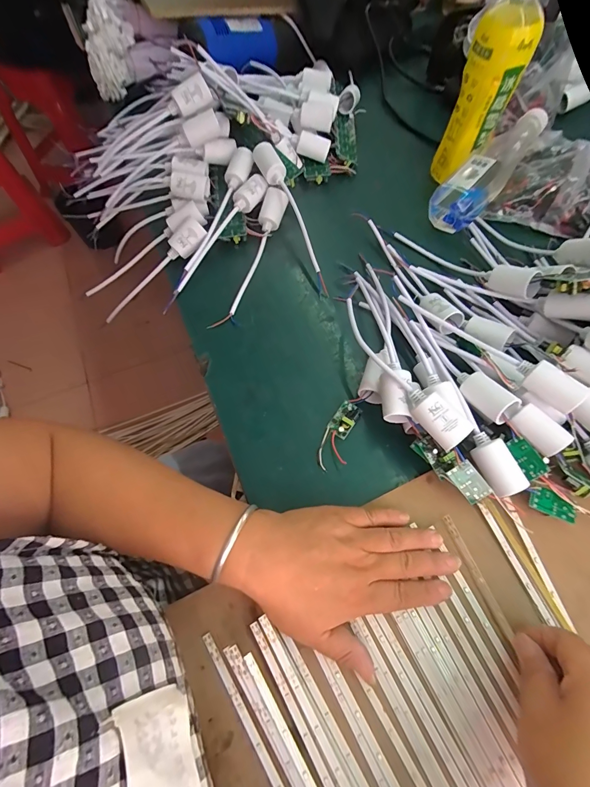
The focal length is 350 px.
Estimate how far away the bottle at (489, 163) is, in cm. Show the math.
Edge pixels: (546, 113), (433, 226)
Physical span ≈ 20.4 cm
Apparent span = sqrt((546 - 433)^2 + (226 - 113)^2) = 160 px
Depth = focal length * physical span / apparent span = 350 * 20.4 / 160 = 44.6 cm
